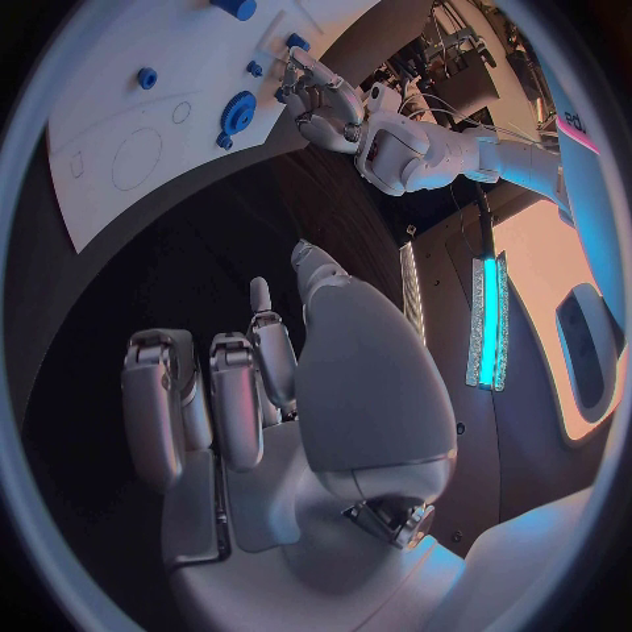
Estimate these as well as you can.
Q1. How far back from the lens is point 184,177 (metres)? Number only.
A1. 0.22

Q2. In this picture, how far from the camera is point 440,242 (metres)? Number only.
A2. 2.01

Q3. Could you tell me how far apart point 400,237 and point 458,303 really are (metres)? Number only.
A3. 1.55

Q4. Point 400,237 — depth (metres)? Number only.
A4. 2.65

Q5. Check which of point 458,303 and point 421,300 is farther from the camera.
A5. point 421,300

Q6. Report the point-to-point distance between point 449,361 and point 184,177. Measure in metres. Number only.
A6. 1.84

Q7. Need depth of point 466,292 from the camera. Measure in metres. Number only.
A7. 1.39

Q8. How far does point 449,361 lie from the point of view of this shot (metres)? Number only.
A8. 1.26

